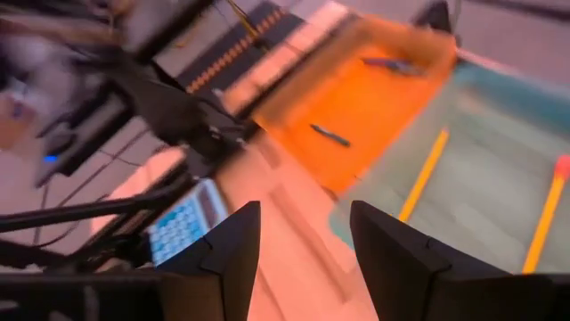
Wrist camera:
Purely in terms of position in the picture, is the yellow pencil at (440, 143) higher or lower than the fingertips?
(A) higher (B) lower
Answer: (A) higher
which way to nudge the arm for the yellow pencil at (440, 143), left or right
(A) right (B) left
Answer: (A) right
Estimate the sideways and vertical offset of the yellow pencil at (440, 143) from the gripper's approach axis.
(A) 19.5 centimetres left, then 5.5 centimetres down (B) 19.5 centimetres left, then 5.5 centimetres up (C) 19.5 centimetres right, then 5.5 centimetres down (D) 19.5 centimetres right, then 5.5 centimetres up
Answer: (C) 19.5 centimetres right, then 5.5 centimetres down
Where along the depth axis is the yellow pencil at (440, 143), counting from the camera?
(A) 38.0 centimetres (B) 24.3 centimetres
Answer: (A) 38.0 centimetres
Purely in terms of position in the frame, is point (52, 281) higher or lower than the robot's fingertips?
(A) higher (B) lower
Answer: (B) lower
